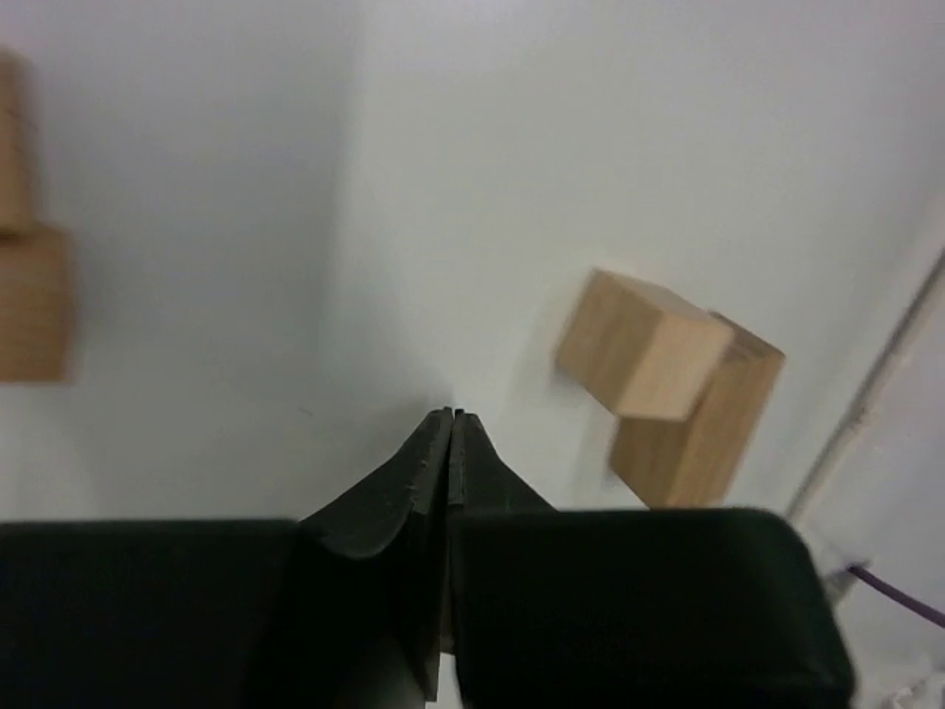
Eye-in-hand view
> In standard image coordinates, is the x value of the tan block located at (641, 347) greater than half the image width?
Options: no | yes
yes
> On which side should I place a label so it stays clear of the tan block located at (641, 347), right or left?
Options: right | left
left
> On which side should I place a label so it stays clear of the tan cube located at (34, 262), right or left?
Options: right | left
right
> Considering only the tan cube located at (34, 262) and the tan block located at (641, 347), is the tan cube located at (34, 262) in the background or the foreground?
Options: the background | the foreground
the foreground
